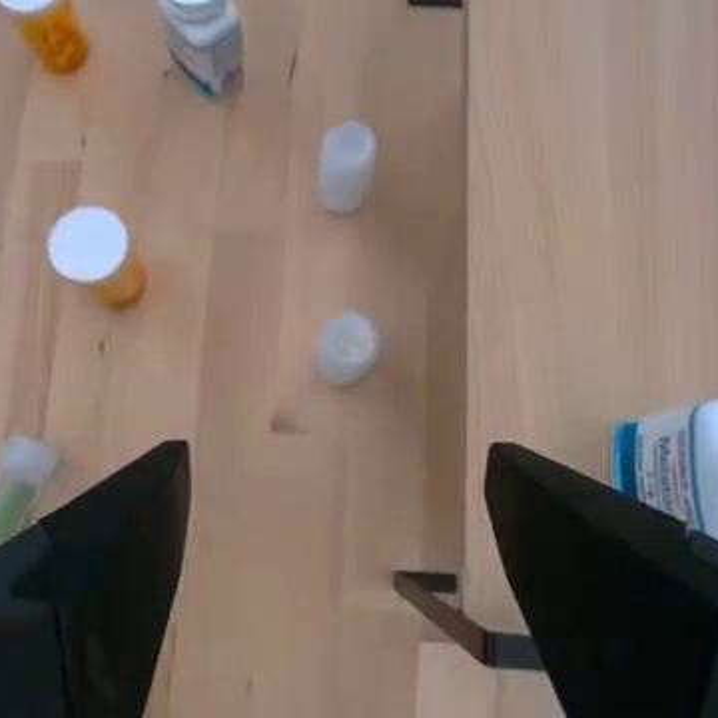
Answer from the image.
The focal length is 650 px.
Which one are the fingertips closer to: the white bottle at 196,42 or the orange bottle at 54,36?
The white bottle

